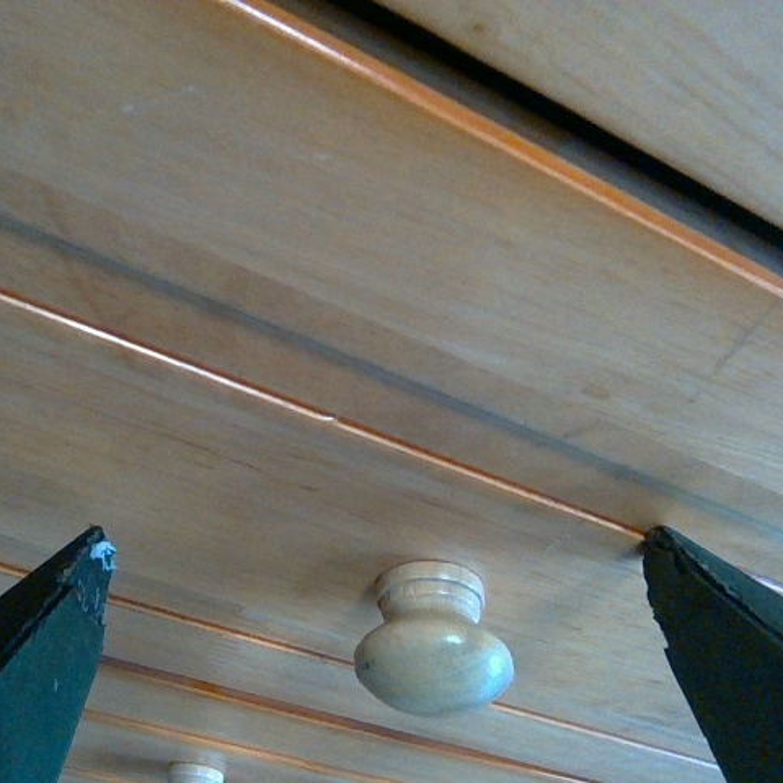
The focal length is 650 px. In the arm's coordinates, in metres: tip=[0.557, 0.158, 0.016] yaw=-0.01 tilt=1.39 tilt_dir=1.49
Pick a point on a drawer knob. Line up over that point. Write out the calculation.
Drawer knob: at (434, 658)
Going straight down, the gripper lands at: (363, 544)
Offset right in the image ~ 0.013 m
Offset up in the image ~ -0.013 m
Image right, in the arm's axes = (cos(yaw), sin(yaw)) = (cos(-0.01), sin(-0.01)) = (1.000, -0.010)
Image up, in the arm's axes = (-sin(yaw), cos(yaw)) = (0.010, 1.000)
Move = offset right * image right + offset up * image up = 0.013 * (1.000, -0.010) + (-0.013) * (0.010, 1.000) = (0.013, -0.013) m
New position = tip + move = (0.557, 0.158) + (0.013, -0.013) = (0.570, 0.145) m
Length of the move = sqrt(0.013**2 + (-0.013)**2) = 0.018 m
Lined up before the move (within 0.02 m)? 0.018 < 0.02, so yes
